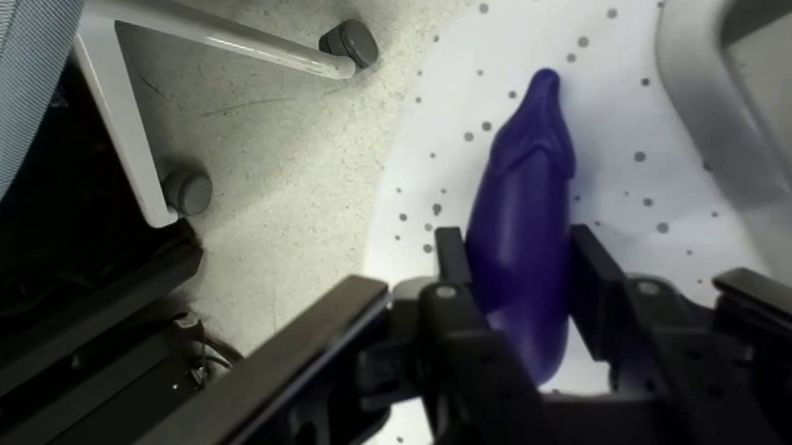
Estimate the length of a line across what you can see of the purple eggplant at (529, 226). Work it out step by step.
True size ≈ 2.7 cm
Edge pixels: (467, 227), (569, 226)
Apparent size = sqrt((569 - 467)^2 + (227 - 226)^2) = 102 px
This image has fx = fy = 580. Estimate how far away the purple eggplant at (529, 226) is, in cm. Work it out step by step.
Distance from the camera = focal length * true size / apparent size = 580 * 2.7 / 102 = 15.4 cm
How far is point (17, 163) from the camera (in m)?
0.43
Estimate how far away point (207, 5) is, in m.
0.81
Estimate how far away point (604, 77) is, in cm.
16.2
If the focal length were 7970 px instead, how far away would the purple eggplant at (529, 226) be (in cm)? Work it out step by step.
Distance from the camera = focal length * true size / apparent size = 7970 * 2.7 / 102 = 211.0 cm
